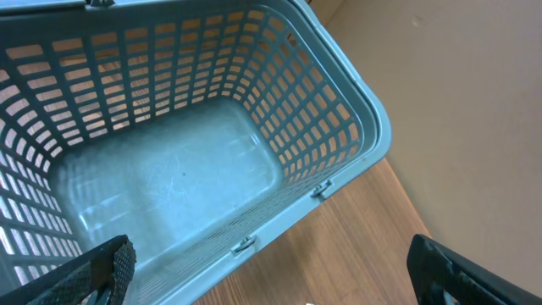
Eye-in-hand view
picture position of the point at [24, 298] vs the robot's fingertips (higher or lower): lower
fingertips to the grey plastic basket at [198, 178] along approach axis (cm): 35.5
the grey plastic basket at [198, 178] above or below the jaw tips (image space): above
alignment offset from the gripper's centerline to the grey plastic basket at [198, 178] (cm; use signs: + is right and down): (-13.2, 18.7)
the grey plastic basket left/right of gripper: left
